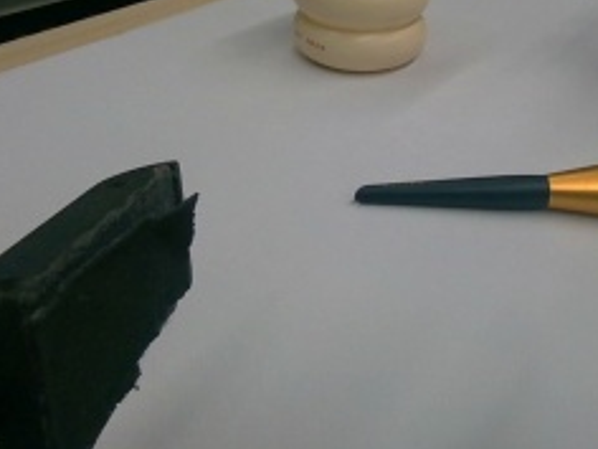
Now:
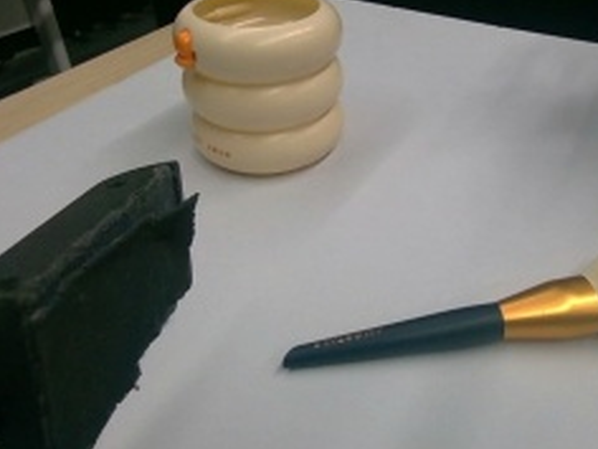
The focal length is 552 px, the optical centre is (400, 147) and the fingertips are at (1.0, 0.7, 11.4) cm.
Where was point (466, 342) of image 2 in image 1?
[514, 205]
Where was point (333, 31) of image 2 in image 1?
out of view
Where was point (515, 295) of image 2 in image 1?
[564, 171]
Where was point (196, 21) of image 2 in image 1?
out of view
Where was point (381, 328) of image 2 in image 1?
[441, 181]
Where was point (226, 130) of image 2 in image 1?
[324, 26]
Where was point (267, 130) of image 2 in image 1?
[359, 29]
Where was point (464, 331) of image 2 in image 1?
[513, 193]
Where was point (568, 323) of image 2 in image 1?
out of view
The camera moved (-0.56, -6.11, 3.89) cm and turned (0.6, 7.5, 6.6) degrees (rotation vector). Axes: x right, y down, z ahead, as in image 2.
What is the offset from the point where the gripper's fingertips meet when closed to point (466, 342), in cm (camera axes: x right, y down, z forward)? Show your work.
Same point in image 1: (514, 205)
Lens distortion: small
Without the rotation = (514, 205) rotated by (-0.6, -7.5, -6.6) degrees = (447, 201)
Shift in y = 201 − 342 = -141 px
Pixels from centre = 201 − 147 = 54 px
Depth = (focal length × move down − pixels from centre × move ahead) / shift = (552 × (-6.11) − 54 × 3.89) / (-141) = (-3372.72 − 210.06) / (-141) = -3582.78 / (-141) = 25.4 cm
Right of the camera = (x − centre x) × depth / focal length = (466 − 400) × 25.4 / 552 = 3.0 cm
Down from the camera = (y − centre y) × depth / focal length = (342 − 147) × 25.4 / 552 = 9.0 cm
Offset = (right, down, depth) − fingertips = (3.0, 9.0, 25.4) − (1.0, 0.7, 11.4) = (2.0, 8.3, 14.0) cm
Between the fingers? no
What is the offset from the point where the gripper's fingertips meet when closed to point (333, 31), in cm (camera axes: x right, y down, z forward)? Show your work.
Same point in image 1: out of view, so can't triangulate
Depth by eye ≈ 33.8 cm
Right of the camera = (x − centre x) × depth / focal length = (333 − 400) × 33.8 / 552 = -4.1 cm
Down from the camera = (y − centre y) × depth / focal length = (31 − 147) × 33.8 / 552 = -7.1 cm
Offset = (right, down, depth) − fingertips = (-4.1, -7.1, 33.8) − (1.0, 0.7, 11.4) = (-5.1, -7.8, 22.4) cm
Between the fingers? no
